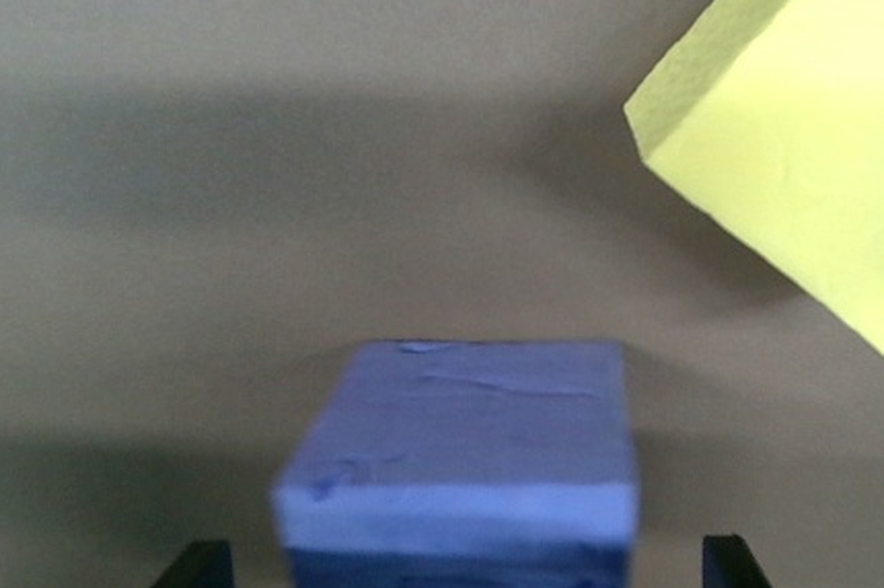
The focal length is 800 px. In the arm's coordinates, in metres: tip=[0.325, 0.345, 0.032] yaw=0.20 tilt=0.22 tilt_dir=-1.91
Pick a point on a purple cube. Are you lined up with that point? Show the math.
Purple cube: pixel (459, 566)
Going straight down, the gripper lands at: (470, 547)
Offset right in the picture: about 0.004 m
Offset up in the picture: about 0.019 m (measured in the arm's xy plane; from this camera angle, the point appears below the landing spot)
Picture right, in the arm's axes = (cos(yaw), sin(yaw)) = (cos(0.20), sin(0.20)) = (0.980, 0.199)
Picture up, in the arm's axes = (-sin(yaw), cos(yaw)) = (-0.199, 0.980)
Move = offset right * picture right + offset up * picture up = 0.004 * (0.980, 0.199) + 0.019 * (-0.199, 0.980) = (0.000, 0.019) m
Goal = tip + move = (0.325, 0.345) + (0.000, 0.019) = (0.325, 0.364) m
Length of the move = sqrt(0.000^2 + 0.019^2) = 0.019 m
Lined up (within 0.02 m)? 0.019 < 0.02, so yes
